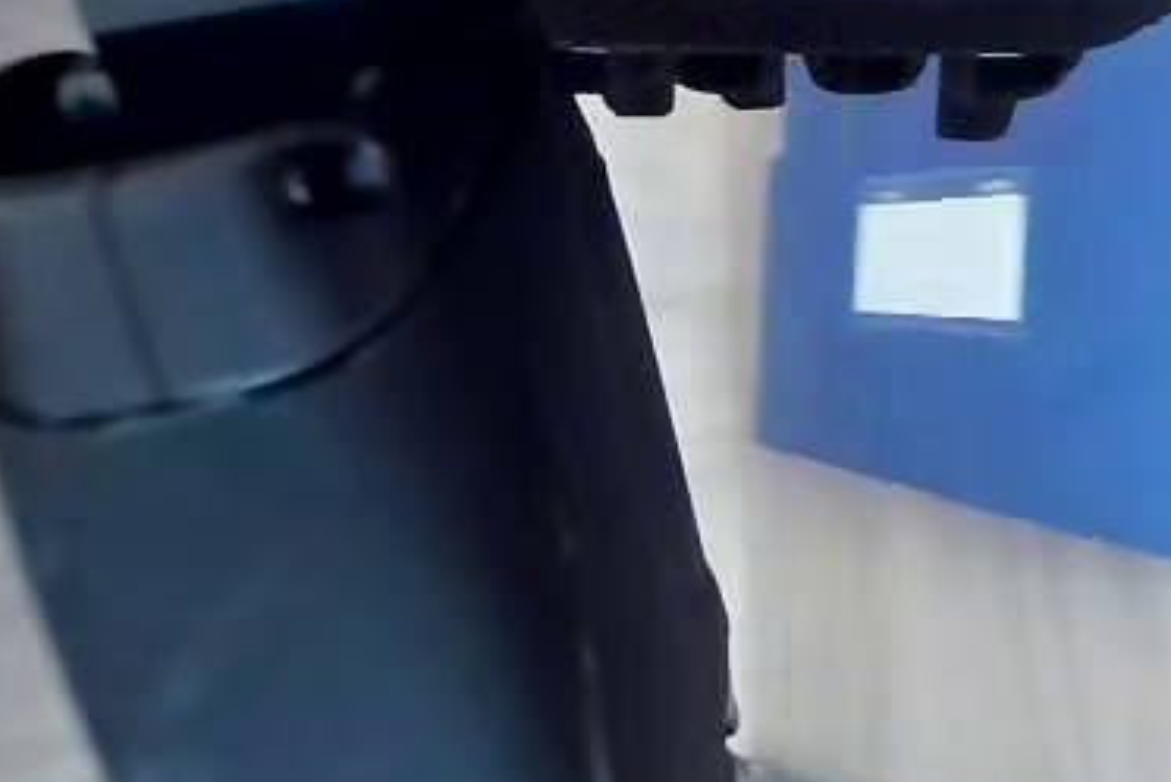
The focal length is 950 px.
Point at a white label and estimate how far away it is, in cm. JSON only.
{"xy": [937, 259], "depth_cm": 32.1}
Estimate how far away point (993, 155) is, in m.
0.304
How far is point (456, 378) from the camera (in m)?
0.047
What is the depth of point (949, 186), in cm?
31.8
